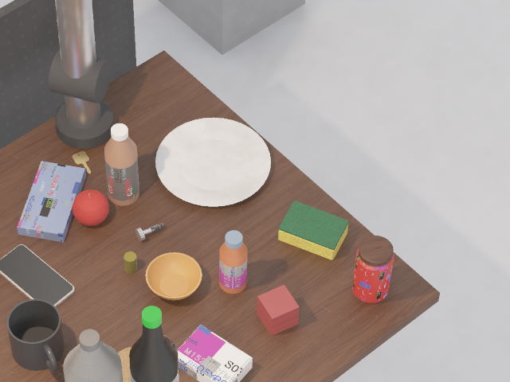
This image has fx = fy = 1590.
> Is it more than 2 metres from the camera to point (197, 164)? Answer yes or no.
Yes
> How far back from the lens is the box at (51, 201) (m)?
Roughly 2.85 metres.
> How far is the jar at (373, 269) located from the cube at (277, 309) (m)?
About 0.18 metres, straight-line.
